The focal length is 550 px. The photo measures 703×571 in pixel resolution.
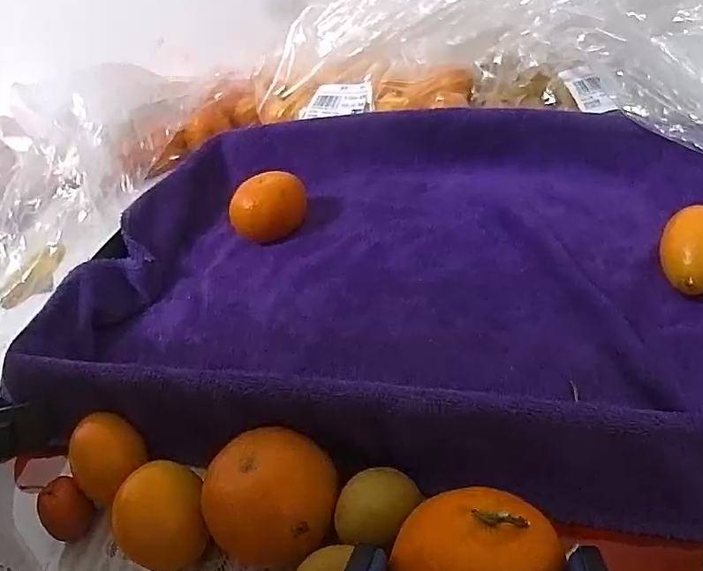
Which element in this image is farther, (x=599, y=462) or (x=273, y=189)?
(x=273, y=189)

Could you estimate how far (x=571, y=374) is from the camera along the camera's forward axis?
167 mm

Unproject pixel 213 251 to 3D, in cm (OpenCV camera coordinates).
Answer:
(-7.5, -2.1, 29.1)

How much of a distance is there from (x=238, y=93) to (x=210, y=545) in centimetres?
39.1

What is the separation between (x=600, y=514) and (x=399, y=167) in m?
0.228

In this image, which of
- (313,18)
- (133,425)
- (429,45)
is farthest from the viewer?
(313,18)

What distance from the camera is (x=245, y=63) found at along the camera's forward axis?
504 millimetres

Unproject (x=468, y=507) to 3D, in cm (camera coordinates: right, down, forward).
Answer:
(2.4, 4.7, 10.6)

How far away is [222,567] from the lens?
14.9 centimetres

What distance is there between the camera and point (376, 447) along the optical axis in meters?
0.144

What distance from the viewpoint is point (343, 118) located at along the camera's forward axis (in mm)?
320

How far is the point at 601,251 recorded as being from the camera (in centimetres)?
21.5

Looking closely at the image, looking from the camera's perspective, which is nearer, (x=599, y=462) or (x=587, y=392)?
(x=599, y=462)

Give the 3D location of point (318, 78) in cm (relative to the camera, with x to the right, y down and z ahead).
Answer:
(-3.2, -16.3, 40.5)

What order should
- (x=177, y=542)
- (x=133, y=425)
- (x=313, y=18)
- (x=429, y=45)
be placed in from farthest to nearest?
(x=313, y=18) → (x=429, y=45) → (x=133, y=425) → (x=177, y=542)

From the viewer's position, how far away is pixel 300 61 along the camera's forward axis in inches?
16.21

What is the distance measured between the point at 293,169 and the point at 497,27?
176 mm

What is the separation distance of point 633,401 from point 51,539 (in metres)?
0.220

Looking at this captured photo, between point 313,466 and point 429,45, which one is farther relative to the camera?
point 429,45

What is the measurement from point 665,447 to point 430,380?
0.283 ft

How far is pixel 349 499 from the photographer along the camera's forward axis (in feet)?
0.443

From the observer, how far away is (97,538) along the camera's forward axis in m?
0.170

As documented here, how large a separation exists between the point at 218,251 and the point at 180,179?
0.061 m
